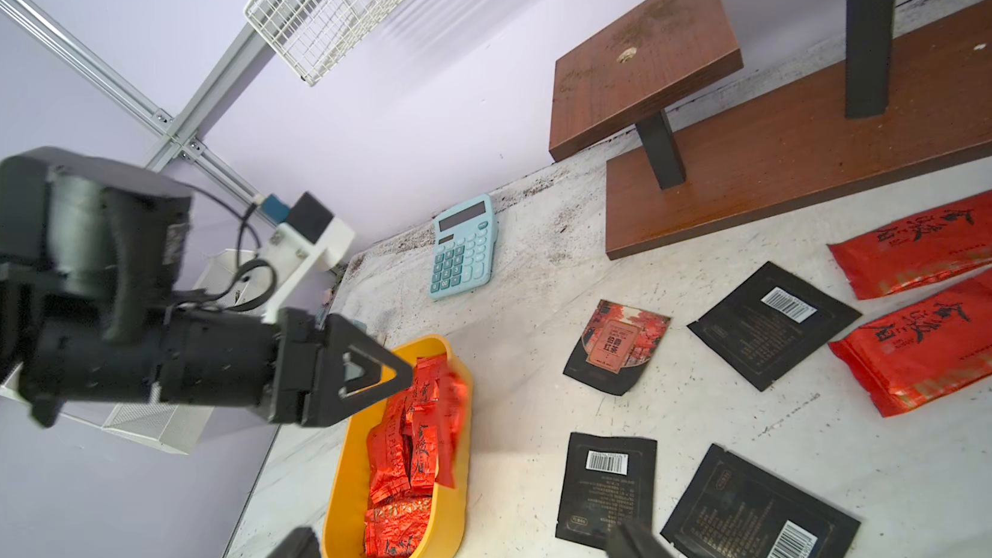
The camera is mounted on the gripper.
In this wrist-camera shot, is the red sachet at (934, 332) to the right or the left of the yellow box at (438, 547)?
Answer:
Right.
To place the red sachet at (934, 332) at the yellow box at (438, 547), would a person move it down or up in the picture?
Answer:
Down.
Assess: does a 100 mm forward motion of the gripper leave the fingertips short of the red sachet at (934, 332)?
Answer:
Yes.
